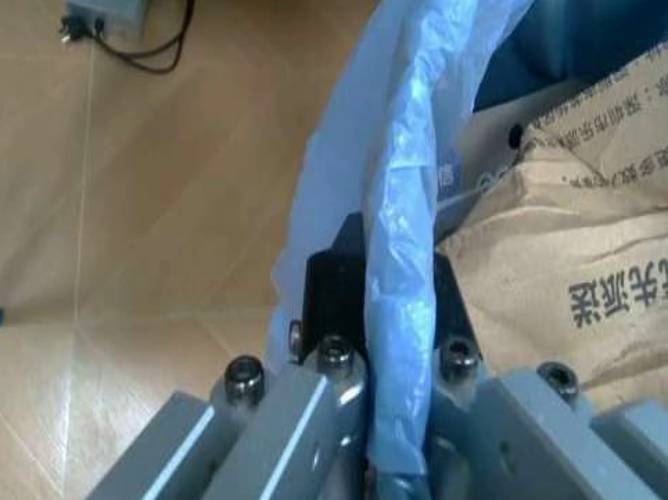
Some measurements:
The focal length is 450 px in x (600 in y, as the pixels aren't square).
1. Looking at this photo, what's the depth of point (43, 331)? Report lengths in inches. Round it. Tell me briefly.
The range from the camera to point (43, 331) is 29 in.
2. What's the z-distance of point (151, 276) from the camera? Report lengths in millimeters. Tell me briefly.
Along the camera's viewing axis, point (151, 276) is 803 mm out.
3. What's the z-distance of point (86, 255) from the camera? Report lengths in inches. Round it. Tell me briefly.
Point (86, 255) is at a depth of 31 in.
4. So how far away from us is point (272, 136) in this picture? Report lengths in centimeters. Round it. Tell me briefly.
Measured from the camera, point (272, 136) is 92 cm away.
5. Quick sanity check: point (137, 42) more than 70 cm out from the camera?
yes
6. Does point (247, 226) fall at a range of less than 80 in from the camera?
yes
